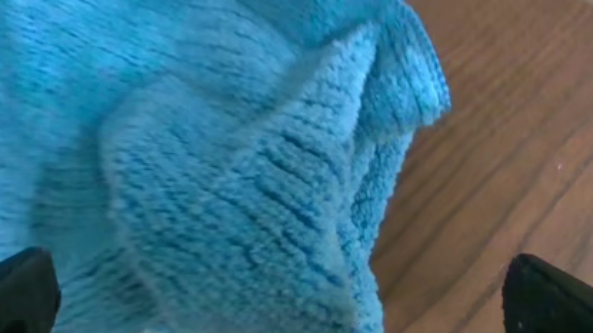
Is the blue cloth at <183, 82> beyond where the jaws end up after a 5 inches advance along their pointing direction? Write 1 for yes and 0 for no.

0

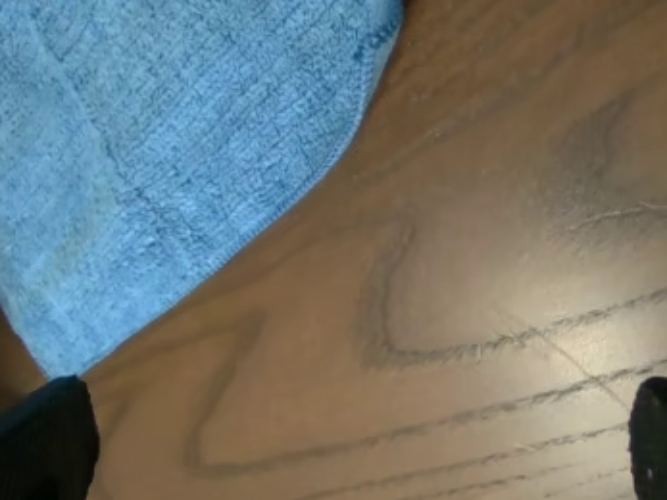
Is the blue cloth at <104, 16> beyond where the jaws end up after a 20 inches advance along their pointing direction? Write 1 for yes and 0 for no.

0

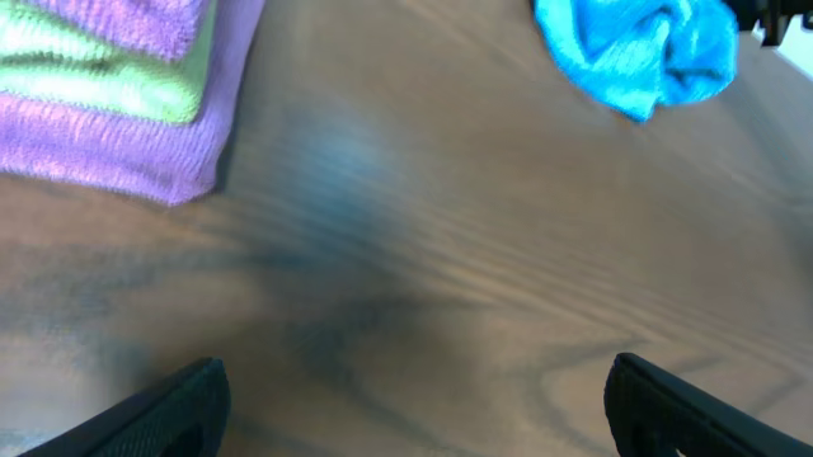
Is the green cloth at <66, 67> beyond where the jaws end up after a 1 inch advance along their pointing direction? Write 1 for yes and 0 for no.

1

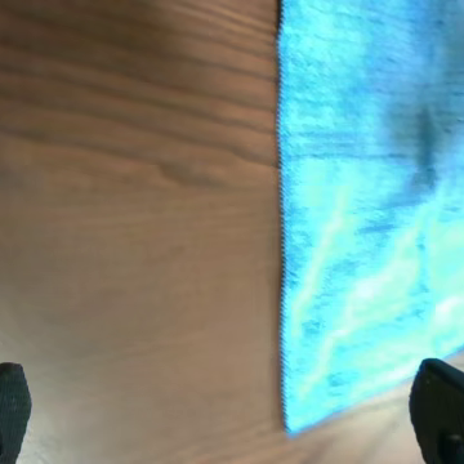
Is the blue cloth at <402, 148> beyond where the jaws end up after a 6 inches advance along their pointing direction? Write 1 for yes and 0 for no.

1

